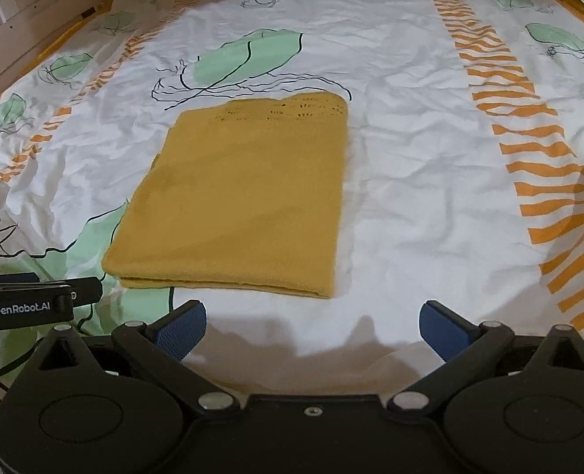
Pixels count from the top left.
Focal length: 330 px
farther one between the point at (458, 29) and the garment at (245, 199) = point at (458, 29)
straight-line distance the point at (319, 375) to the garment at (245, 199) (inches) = 6
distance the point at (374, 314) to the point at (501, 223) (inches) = 5
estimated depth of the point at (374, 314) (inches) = 8
